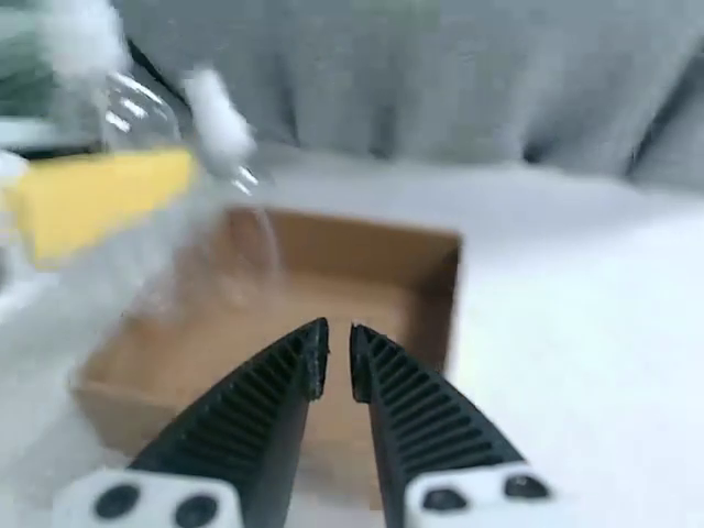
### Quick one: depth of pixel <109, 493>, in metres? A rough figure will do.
0.07 m

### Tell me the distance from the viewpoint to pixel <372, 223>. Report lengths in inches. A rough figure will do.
12 in

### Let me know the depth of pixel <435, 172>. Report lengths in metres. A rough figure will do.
0.47 m

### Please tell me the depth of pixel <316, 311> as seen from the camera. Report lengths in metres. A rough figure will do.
0.32 m

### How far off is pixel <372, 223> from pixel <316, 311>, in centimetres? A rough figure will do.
7 cm

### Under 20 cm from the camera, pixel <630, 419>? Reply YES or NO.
NO

